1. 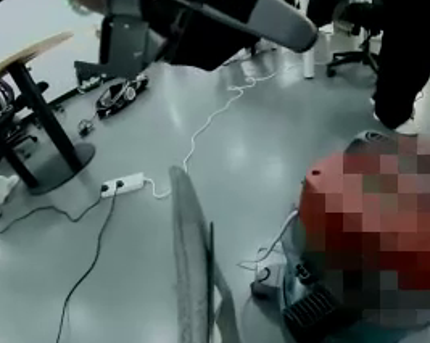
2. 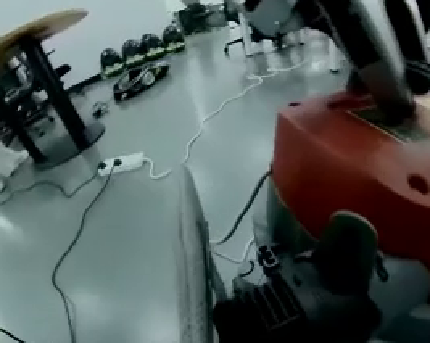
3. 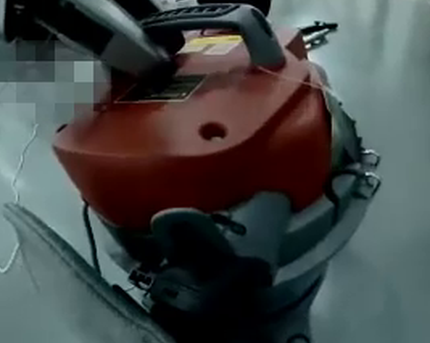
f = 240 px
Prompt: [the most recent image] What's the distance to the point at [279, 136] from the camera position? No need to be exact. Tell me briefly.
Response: I'd say 132 millimeters.

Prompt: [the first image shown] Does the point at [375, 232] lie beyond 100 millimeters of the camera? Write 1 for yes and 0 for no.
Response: 1

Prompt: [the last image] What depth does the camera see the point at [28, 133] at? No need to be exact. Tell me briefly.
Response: 1328 millimeters or so.

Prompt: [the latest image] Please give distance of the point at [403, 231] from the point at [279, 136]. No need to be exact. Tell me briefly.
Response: They're about 576 millimeters apart.

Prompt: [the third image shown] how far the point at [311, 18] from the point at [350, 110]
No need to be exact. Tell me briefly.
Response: It comes to 1147 millimeters.

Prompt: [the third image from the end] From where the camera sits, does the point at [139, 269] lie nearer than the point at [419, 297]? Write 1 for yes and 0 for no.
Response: 0

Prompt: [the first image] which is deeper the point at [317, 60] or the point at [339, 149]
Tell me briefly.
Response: My answer is the point at [317, 60].

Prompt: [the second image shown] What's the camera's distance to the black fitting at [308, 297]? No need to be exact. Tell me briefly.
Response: About 117 millimeters.

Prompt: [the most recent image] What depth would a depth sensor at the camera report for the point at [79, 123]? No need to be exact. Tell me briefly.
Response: It's about 166 millimeters away.

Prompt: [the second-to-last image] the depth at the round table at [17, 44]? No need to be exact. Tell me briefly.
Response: Roughly 1036 millimeters.

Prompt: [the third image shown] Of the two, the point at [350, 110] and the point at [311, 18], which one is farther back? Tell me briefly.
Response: Farther: the point at [311, 18]

